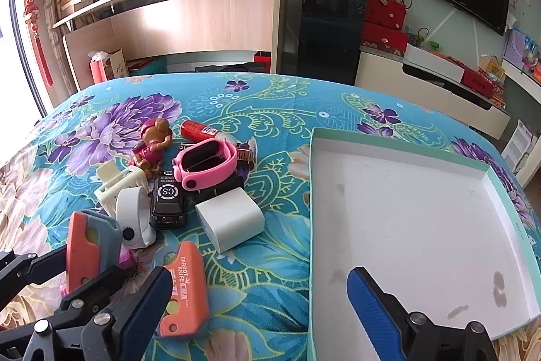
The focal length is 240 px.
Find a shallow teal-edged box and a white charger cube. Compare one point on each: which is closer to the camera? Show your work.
Shallow teal-edged box: at (320, 133), depth ≈ 25.0 cm
White charger cube: at (230, 219), depth ≈ 17.7 cm
Depths: 17.7 < 25.0
Closer to the camera: white charger cube
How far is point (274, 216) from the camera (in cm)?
21.1
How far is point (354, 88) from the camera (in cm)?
38.0
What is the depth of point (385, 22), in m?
0.94
